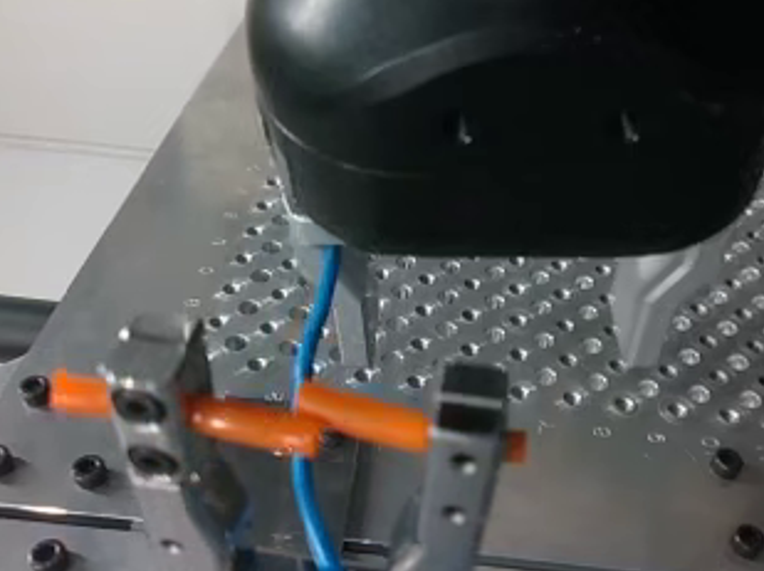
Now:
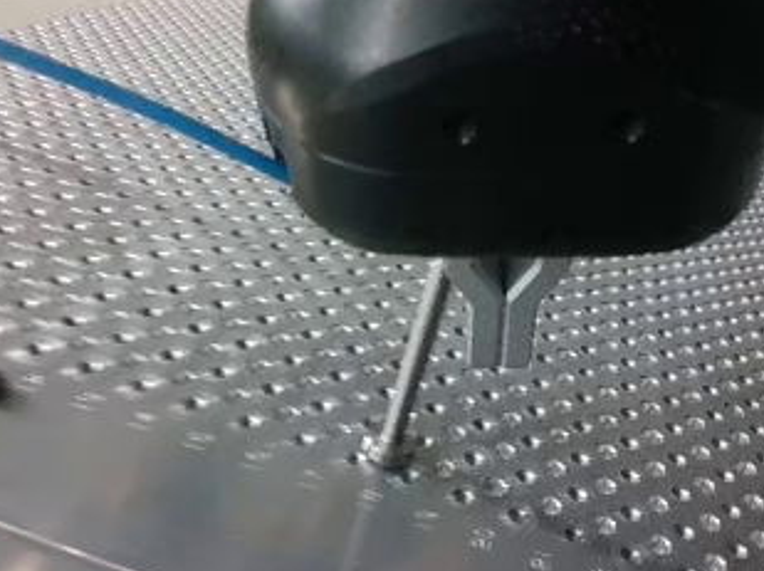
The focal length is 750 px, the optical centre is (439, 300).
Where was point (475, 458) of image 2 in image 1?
out of view
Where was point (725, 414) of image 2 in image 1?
out of view
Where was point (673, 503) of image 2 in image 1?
out of view
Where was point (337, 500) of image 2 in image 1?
out of view
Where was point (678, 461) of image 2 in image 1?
out of view
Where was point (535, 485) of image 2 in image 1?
out of view
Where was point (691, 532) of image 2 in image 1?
out of view
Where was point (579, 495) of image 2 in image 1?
out of view
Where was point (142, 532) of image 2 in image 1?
out of view
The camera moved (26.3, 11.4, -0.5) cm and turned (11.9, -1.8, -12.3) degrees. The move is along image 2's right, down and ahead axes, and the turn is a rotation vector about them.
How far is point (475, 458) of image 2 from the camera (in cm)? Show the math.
In image 1: out of view, so can't triangulate
Depth by eye ≈ 28.4 cm
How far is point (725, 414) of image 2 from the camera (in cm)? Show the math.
In image 1: out of view, so can't triangulate
Depth by eye ≈ 35.1 cm
